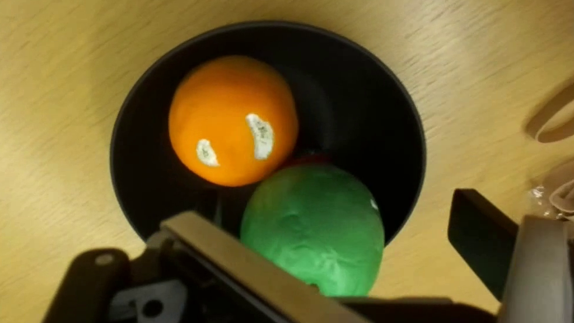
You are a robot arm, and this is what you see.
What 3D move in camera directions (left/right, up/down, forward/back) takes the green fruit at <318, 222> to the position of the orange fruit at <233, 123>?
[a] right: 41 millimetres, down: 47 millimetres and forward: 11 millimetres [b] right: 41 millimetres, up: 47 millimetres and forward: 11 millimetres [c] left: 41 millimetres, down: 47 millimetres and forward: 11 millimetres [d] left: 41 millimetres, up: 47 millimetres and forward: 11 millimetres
[d]
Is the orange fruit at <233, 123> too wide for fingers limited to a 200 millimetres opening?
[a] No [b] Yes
[a]
